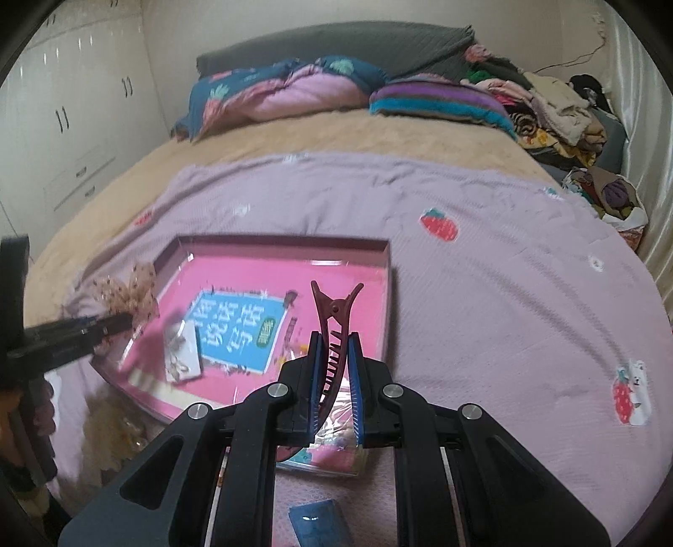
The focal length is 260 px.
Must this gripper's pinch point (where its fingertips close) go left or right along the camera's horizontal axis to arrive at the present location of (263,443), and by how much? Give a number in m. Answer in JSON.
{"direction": "left", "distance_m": 0.018}

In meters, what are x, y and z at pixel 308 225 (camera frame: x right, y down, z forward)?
(-0.036, -0.071, 0.355)

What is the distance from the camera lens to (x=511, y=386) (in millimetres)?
172

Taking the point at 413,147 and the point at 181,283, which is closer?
the point at 181,283

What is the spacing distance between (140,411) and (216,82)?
1386 mm

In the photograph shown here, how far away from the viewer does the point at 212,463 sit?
48mm

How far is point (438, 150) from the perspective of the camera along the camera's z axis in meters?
0.573

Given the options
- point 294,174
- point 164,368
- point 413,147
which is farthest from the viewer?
point 413,147

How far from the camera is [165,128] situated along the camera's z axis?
2033 millimetres

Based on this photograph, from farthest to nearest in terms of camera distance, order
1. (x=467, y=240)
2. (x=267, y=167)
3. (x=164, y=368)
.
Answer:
(x=267, y=167)
(x=467, y=240)
(x=164, y=368)

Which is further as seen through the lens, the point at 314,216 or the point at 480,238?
the point at 314,216

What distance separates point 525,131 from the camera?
0.939m

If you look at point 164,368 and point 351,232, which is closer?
point 164,368

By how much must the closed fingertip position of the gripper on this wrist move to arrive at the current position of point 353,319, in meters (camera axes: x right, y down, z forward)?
(0.017, 0.005, 0.118)

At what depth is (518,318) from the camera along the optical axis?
215 mm

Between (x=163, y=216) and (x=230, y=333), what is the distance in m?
0.369

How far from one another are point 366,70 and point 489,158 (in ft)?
2.507

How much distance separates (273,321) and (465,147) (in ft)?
2.242

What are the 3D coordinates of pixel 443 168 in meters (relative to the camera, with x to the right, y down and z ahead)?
(0.227, -0.226, 0.471)

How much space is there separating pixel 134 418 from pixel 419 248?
1.240 feet

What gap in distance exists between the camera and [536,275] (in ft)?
0.809

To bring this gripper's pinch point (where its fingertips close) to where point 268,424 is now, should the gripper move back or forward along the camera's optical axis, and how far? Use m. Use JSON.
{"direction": "back", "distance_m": 0.070}

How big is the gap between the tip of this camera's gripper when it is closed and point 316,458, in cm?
10.6

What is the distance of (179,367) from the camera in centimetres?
21.0

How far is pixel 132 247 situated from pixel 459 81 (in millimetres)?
2004

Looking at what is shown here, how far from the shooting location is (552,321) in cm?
20.2

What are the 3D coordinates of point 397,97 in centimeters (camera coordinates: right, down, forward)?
(25.2, -71.7, 83.2)
